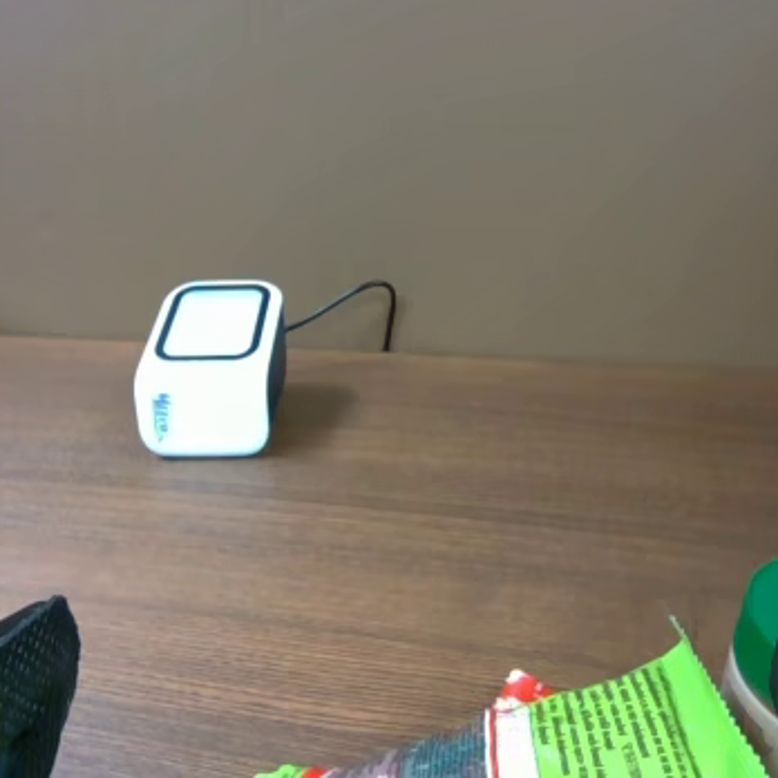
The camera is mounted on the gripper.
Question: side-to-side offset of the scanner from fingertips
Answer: 0.143 m to the left

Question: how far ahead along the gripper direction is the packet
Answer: 0.091 m

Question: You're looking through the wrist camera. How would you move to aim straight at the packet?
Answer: 0.060 m to the right / 0.131 m down

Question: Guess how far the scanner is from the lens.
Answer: 0.482 m

